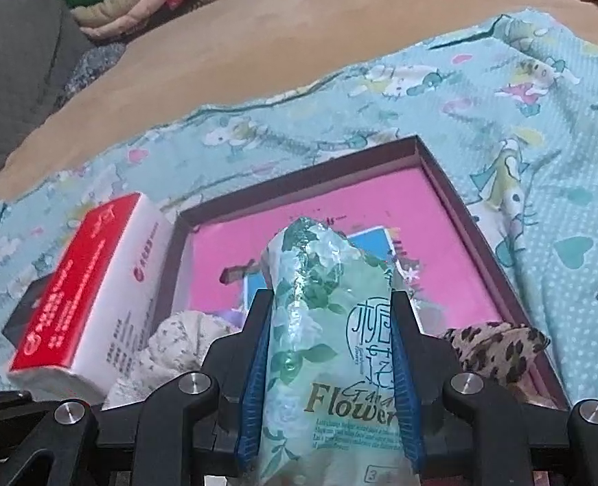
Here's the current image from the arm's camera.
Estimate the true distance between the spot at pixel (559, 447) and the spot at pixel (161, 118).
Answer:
They're about 72.8 cm apart.
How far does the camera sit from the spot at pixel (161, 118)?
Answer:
Somewhere near 68.3 cm.
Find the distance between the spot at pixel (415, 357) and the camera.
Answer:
Estimated at 9.1 cm.
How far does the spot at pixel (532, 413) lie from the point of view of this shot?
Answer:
The spot at pixel (532, 413) sits about 7.1 cm away.
